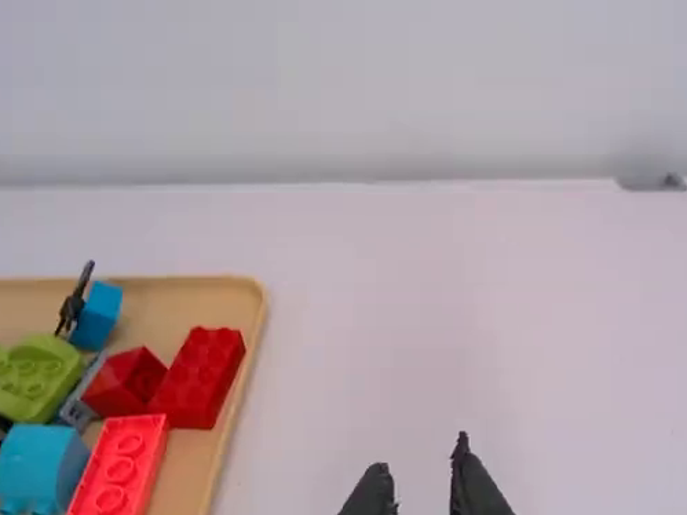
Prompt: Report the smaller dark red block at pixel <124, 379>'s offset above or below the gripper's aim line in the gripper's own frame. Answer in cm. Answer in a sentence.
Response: The up/down move of the end effector in its own frame that lines it up with the smaller dark red block at pixel <124, 379> is 9.8 centimetres down.

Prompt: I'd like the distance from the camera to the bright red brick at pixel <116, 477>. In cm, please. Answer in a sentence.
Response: Along the camera's viewing axis, the bright red brick at pixel <116, 477> is 26.0 centimetres out.

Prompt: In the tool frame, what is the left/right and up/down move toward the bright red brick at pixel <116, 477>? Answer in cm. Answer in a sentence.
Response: The in-plane displacement from the gripper axis to the bright red brick at pixel <116, 477> amounts to 14.9 centimetres to the left and 12.3 centimetres down.

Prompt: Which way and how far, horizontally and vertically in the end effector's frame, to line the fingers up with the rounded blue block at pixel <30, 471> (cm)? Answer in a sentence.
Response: To center the rounded blue block at pixel <30, 471> on the tool axis, the gripper moves 18.3 centimetres to the left and 11.3 centimetres down.

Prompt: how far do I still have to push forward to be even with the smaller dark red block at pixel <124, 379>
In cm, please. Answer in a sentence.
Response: Measured along the approach axis, the fingertips are short of the smaller dark red block at pixel <124, 379> by 16.9 centimetres.

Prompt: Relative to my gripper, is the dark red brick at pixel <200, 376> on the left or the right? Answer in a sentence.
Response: Relative to the end effector, the dark red brick at pixel <200, 376> falls on the left.

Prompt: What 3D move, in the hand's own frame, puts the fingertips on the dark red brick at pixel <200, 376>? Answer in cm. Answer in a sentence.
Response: Using the gripper's own axes, the move from the fingertips to the dark red brick at pixel <200, 376> is 12.5 centimetres to the left, 10.4 centimetres down and 18.1 centimetres forward.

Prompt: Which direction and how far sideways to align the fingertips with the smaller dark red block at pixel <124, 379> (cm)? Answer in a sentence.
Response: The lateral shift required before the jaws line up with the smaller dark red block at pixel <124, 379> is 16.1 centimetres to the left.

